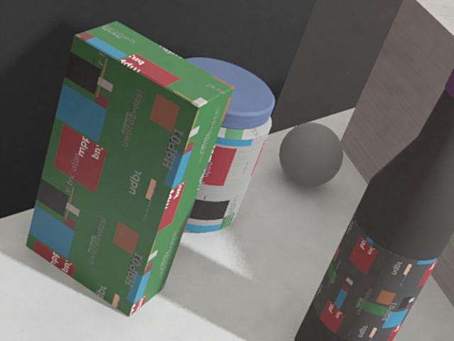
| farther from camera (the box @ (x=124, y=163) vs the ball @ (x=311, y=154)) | the ball |
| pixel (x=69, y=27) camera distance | 104.2 cm |
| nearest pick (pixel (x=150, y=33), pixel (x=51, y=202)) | pixel (x=51, y=202) |
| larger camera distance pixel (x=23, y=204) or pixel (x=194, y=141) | pixel (x=23, y=204) |
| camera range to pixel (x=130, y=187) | 52.5 cm |
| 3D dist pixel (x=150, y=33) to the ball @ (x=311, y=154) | 49.1 cm |
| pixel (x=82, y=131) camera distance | 52.9 cm |
